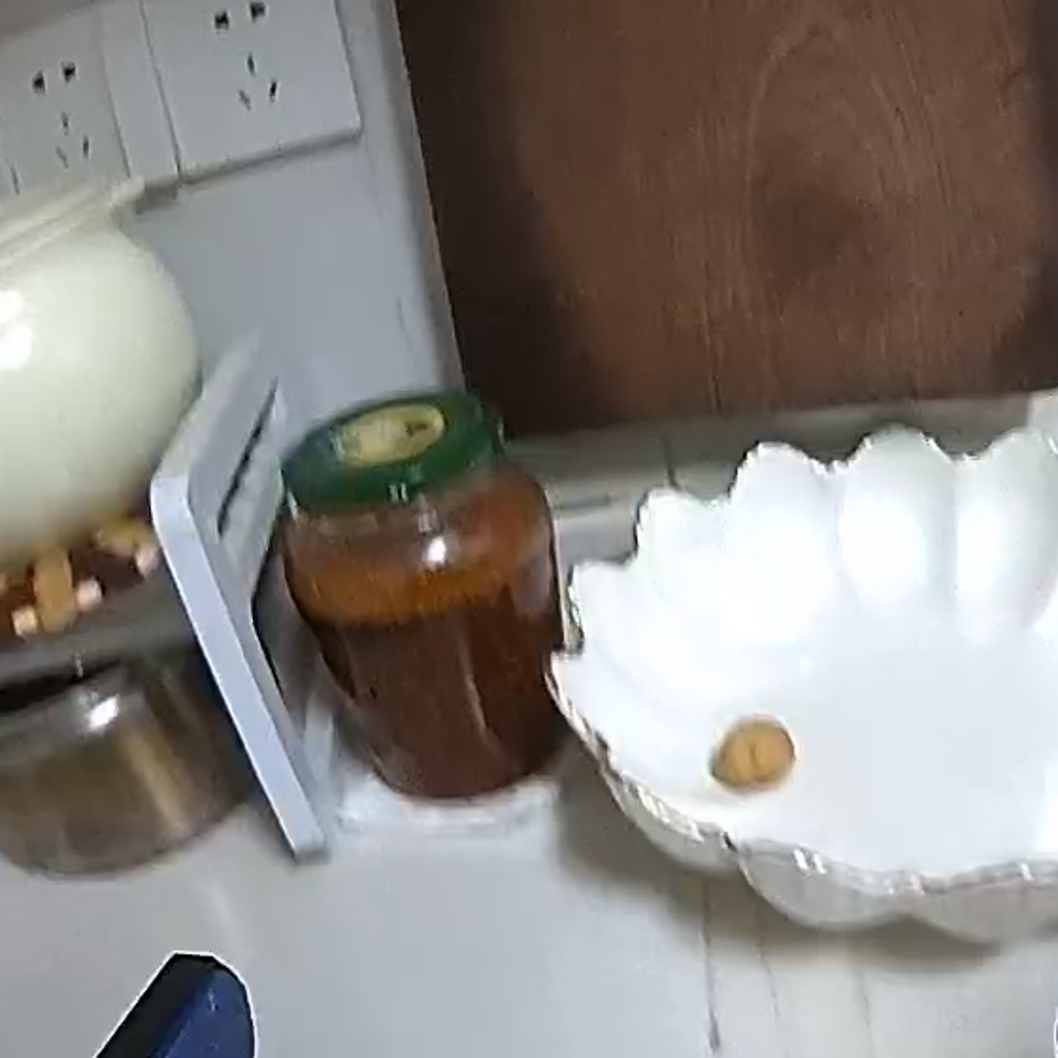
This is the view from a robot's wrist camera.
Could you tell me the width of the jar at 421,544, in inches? Probably around 3.7 in.
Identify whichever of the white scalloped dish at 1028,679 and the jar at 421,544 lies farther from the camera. The white scalloped dish is the more distant one.
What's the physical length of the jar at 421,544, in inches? Best guess, 6.2 in.
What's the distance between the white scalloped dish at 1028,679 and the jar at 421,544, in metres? Straight line: 0.252 m.
